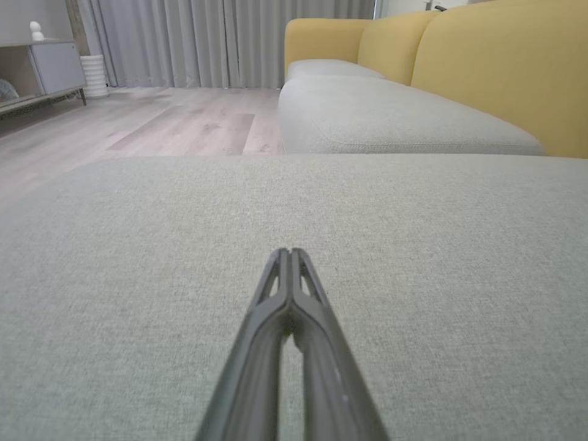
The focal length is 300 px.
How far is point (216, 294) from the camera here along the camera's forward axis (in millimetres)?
189

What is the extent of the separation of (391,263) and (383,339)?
0.065 metres

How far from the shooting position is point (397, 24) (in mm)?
1719

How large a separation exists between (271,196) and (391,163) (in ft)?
0.612

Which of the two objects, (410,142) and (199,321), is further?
(410,142)

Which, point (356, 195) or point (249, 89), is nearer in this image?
point (356, 195)

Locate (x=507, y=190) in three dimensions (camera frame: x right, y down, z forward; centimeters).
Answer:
(22.3, -3.1, 31.4)

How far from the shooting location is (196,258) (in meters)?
0.216

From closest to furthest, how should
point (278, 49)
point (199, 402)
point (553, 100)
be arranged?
point (199, 402), point (553, 100), point (278, 49)

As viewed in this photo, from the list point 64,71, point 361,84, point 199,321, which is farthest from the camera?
point 64,71

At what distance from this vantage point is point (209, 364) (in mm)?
152

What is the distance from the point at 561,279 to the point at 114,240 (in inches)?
13.17

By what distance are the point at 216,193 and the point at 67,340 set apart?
179 mm

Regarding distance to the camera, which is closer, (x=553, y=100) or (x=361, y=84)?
(x=553, y=100)

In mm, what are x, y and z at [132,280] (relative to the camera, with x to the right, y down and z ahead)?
(-110, 41, 199)

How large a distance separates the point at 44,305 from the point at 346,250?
206mm

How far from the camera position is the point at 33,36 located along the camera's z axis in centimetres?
211.3

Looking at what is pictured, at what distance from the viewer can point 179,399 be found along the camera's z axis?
137 mm

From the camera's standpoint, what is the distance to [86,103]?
2.511 m

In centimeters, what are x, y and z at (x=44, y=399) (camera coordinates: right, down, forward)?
(-12.2, 8.7, 13.4)

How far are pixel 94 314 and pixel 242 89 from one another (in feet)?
11.593

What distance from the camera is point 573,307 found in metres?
0.186

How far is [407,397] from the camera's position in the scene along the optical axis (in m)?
0.140
